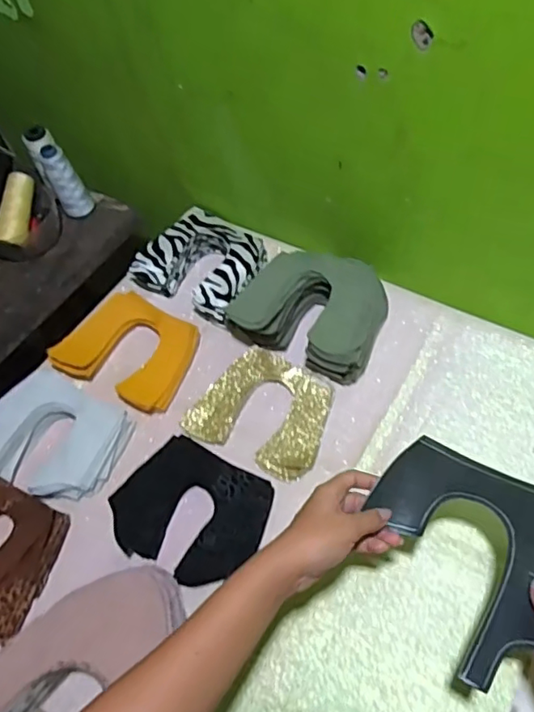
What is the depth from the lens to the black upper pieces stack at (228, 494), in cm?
59.8
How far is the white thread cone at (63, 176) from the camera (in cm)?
84.7
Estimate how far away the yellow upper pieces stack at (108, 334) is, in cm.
71.4
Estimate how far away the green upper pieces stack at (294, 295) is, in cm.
70.8
